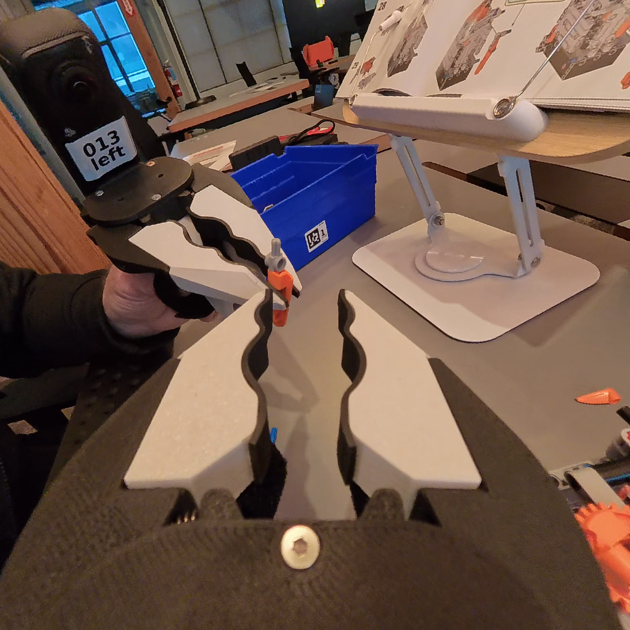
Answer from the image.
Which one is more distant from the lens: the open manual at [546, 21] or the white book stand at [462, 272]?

the white book stand

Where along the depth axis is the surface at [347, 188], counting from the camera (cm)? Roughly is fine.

46 cm

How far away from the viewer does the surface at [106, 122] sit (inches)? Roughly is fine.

7 in

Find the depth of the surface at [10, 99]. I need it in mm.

3249 mm

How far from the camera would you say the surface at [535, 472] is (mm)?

65 mm

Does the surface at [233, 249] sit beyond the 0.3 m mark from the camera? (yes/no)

no

